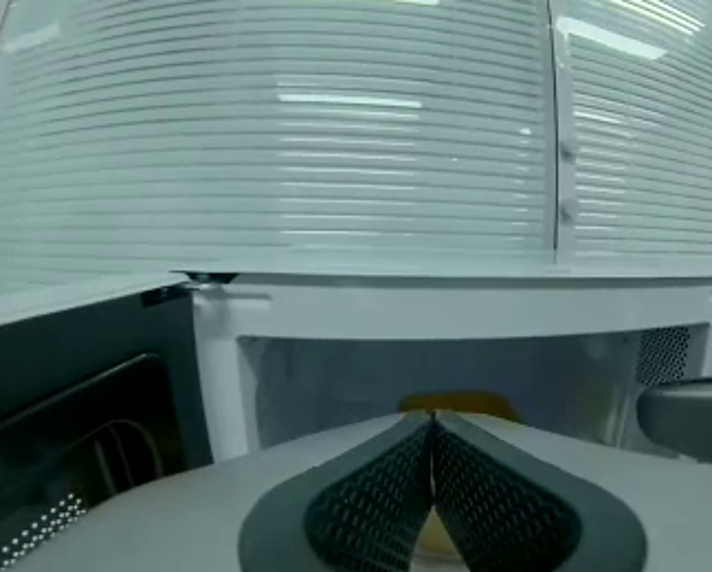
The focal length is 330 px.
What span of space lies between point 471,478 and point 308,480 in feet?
0.149

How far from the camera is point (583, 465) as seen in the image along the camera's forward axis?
0.208 feet

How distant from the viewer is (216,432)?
159 millimetres

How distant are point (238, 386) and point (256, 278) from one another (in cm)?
5.4

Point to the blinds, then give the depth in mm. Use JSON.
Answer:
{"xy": [368, 12], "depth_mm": 407}

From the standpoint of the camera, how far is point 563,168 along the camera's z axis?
409mm

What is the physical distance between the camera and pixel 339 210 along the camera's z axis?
453mm

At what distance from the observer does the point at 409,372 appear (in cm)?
43.1

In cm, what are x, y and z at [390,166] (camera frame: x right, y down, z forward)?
(4.4, -16.6, 44.0)

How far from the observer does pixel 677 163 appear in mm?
395

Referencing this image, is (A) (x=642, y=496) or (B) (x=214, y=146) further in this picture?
(B) (x=214, y=146)

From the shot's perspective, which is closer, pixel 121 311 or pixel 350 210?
pixel 121 311

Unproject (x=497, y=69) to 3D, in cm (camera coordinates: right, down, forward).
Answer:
(20.3, -32.8, 40.4)

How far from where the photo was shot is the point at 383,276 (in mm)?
143

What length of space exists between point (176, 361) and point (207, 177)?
0.399 m

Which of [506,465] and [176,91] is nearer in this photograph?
[506,465]

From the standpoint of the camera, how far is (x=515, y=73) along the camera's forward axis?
402 millimetres

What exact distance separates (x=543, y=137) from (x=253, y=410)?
0.500 meters
